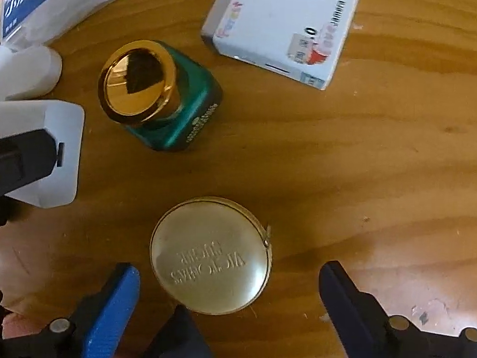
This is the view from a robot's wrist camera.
Measured across, the gold round compact seen at <209, 248> comes to five centimetres.
The camera sees the gold round compact seen at <209, 248> at a depth of eleven centimetres.
